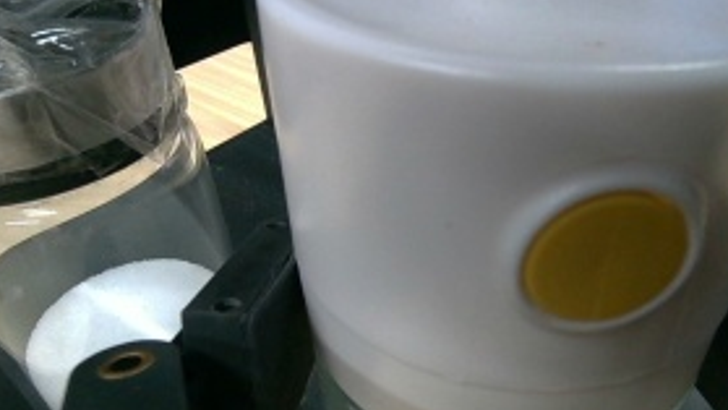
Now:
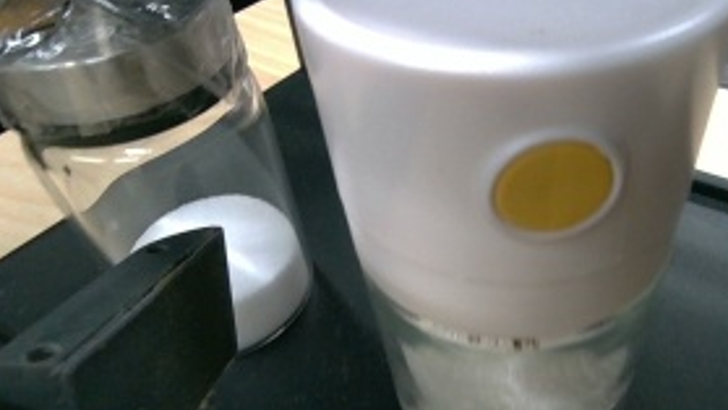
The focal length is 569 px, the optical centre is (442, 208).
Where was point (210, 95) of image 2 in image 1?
[129, 150]
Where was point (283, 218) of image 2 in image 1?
hidden
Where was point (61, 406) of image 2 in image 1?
on the gripper
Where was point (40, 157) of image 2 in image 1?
out of view
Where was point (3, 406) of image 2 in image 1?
on the gripper
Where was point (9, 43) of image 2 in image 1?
out of view
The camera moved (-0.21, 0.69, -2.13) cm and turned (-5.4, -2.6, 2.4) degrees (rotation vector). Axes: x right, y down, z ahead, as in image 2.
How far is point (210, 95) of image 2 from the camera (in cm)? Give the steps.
In image 1: (129, 150)
Lens distortion: small
With the camera's turn undone = (129, 150) rotated by (5.4, 2.6, -2.4) degrees = (155, 110)
Parallax in x = 155 - 210 = -55 px
Pixels from centre = 155 - 442 = -287 px
Depth = (focal length * move right - pixels from centre * move ahead) / parallax = (569 * (-0.21) - (-287) * (-2.13)) / (-55) = (-119.49 - 611.31) / (-55) = -730.8 / (-55) = 13.3 cm
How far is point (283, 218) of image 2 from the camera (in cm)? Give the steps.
In image 1: hidden, so can't triangulate
Estimated depth ≈ 17.2 cm
